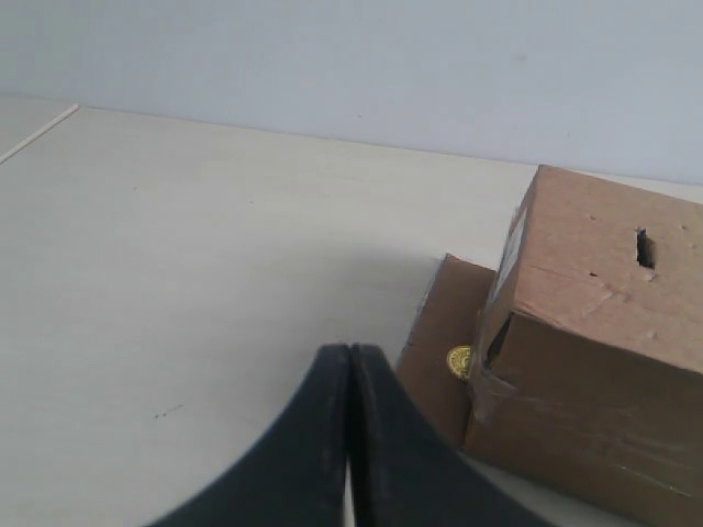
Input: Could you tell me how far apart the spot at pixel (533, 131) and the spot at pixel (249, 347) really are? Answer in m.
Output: 0.460 meters
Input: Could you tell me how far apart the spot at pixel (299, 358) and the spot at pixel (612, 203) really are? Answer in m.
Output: 0.240 meters
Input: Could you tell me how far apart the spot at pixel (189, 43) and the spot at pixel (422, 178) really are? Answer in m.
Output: 0.314 meters
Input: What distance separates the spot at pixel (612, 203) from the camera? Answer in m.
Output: Looks like 0.374 meters.
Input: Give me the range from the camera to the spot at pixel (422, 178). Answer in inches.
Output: I'd estimate 24.4 inches.
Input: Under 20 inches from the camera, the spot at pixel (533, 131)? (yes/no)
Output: No.
